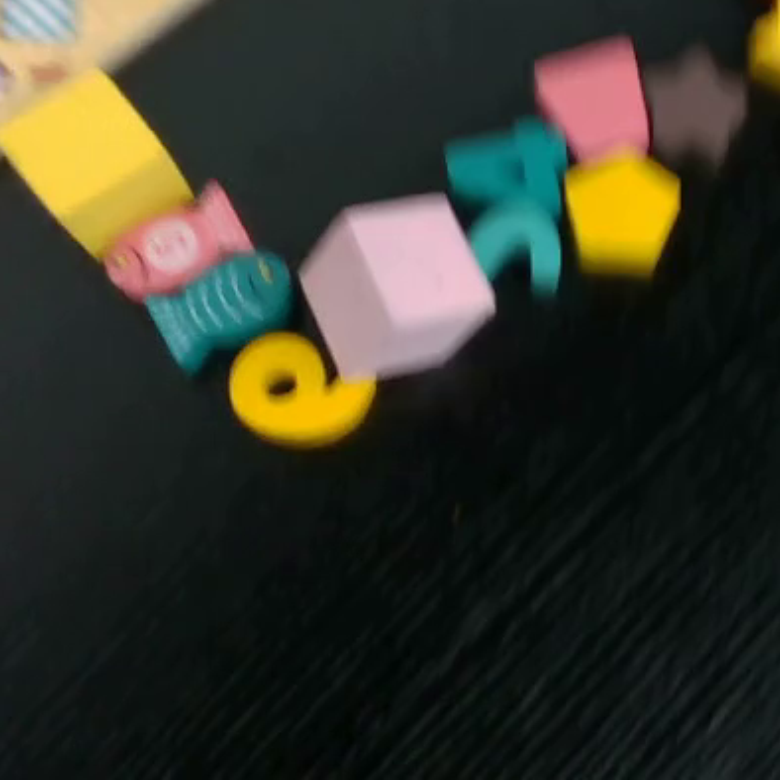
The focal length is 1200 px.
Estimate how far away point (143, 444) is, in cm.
34.9
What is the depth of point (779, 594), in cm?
33.0
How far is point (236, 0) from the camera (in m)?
0.40
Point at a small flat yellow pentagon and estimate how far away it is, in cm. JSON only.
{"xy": [624, 212], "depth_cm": 35.7}
